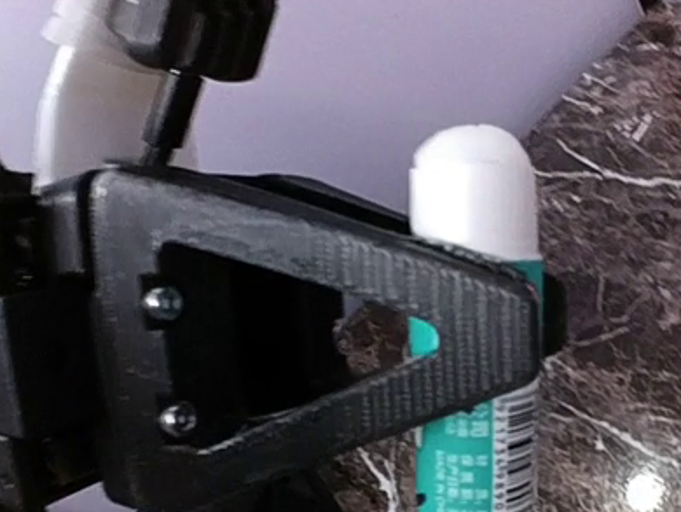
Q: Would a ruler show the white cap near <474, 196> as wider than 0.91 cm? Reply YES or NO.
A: YES
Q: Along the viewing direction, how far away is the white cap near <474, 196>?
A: 0.094 m
